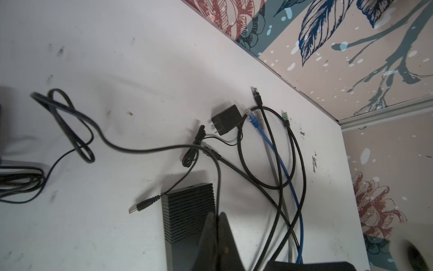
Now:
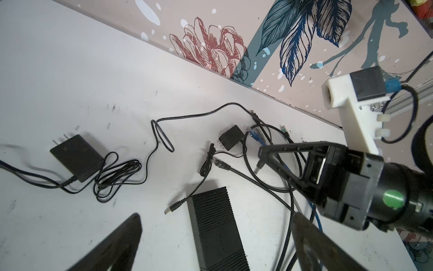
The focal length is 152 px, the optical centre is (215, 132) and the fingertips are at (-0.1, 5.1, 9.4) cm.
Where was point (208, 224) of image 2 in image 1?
[183, 231]
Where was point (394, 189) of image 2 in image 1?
out of view
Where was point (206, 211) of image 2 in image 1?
[183, 214]
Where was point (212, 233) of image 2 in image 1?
[188, 242]
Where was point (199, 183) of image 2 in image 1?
[180, 174]
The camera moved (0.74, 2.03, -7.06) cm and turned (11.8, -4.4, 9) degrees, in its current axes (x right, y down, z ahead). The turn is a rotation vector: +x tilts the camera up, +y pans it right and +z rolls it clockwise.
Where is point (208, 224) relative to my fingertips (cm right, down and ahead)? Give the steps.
In image 1: (183, 231)
Lens distortion: small
Corrected for the turn = (183, 231) rotated by (-11.8, 4.4, -9) degrees = (212, 286)
Disparity in y = 286 - 224 = 62 px
Pixels from centre = 286 - 132 = 154 px
Depth = (focal length * move down - pixels from centre * move ahead) / disparity = (152 * 2.03 - 154 * (-7.06)) / 62 = (308.56 - (-1087.24)) / 62 = 1395.8 / 62 = 22.5 cm
Right of the camera ≈ -1.1 cm
Down from the camera ≈ 12.8 cm
Offset = (right, down, depth) - fingertips = (-1.1, 12.8, 22.5) - (-0.1, 5.1, 9.4) = (-1.0, 7.7, 13.1) cm
Is that point where the fingertips would close? no
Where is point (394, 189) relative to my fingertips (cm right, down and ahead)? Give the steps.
In image 1: out of view, so can't triangulate
Depth by eye ≈ 14.1 cm
Right of the camera ≈ 16.7 cm
Down from the camera ≈ 5.0 cm
Offset = (right, down, depth) - fingertips = (16.7, 5.0, 14.1) - (-0.1, 5.1, 9.4) = (16.8, -0.1, 4.7) cm
Is that point where the fingertips would close? no
